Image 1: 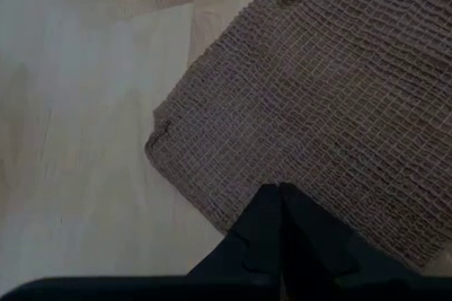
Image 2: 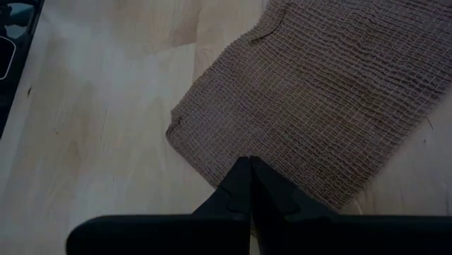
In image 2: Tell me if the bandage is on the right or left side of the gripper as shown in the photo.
Right.
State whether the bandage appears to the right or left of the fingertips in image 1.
Right.
